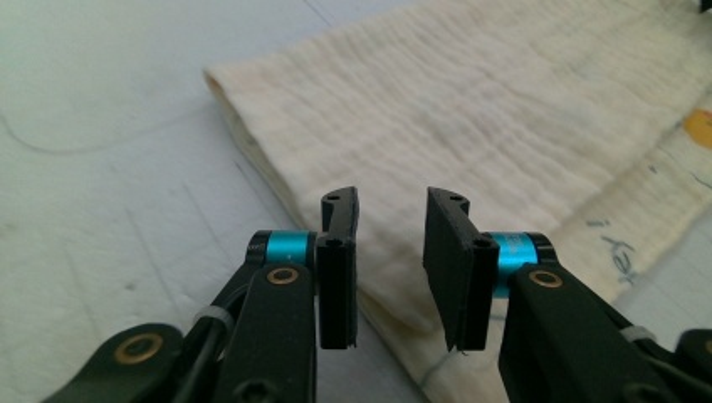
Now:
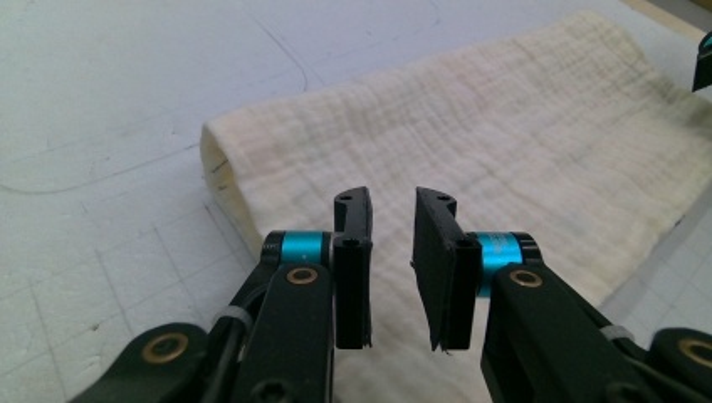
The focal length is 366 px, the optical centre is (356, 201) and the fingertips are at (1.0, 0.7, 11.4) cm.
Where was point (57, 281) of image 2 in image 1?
[90, 240]
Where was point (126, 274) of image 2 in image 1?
[159, 233]
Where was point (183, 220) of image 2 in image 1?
[214, 178]
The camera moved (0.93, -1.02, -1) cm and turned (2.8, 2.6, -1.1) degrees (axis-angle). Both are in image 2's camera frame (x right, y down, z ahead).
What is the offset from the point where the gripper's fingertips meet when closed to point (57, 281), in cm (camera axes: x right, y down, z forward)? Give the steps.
Same point in image 1: (90, 240)
Lens distortion: small
Without the rotation = (90, 240) rotated by (-2.8, -2.6, 1.1) degrees = (61, 254)
Parallax in y = 254 - 281 = -27 px
Pixels from centre = 254 - 201 = 53 px
Depth = (focal length × move down - pixels from centre × move ahead) / parallax = (366 × (-1.02) - 53 × (-1)) / (-27) = (-373.32 - (-53)) / (-27) = -320.32 / (-27) = 11.9 cm
Right of the camera = (x - centre x) × depth / focal length = (57 - 356) × 11.9 / 366 = -9.7 cm
Down from the camera = (y - centre y) × depth / focal length = (281 - 201) × 11.9 / 366 = 2.6 cm
Offset = (right, down, depth) - fingertips = (-9.7, 2.6, 11.9) - (1.0, 0.7, 11.4) = (-10.7, 1.9, 0.5) cm
Between the fingers? no
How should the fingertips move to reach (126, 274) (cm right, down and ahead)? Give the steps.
Same point in image 1: (159, 233)
Lens distortion: small
Without the rotation = (159, 233) rotated by (-2.8, -2.6, 1.1) degrees = (135, 248)
Parallax in y = 248 - 274 = -26 px
Pixels from centre = 248 - 201 = 47 px
Depth = (focal length × move down - pixels from centre × move ahead) / parallax = (366 × (-1.02) - 47 × (-1)) / (-26) = (-373.32 - (-47)) / (-26) = -326.32 / (-26) = 12.6 cm
Right of the camera = (x - centre x) × depth / focal length = (126 - 356) × 12.6 / 366 = -7.9 cm
Down from the camera = (y - centre y) × depth / focal length = (274 - 201) × 12.6 / 366 = 2.5 cm
Offset = (right, down, depth) - fingertips = (-7.9, 2.5, 12.6) - (1.0, 0.7, 11.4) = (-8.9, 1.8, 1.2) cm
Between the fingers? no
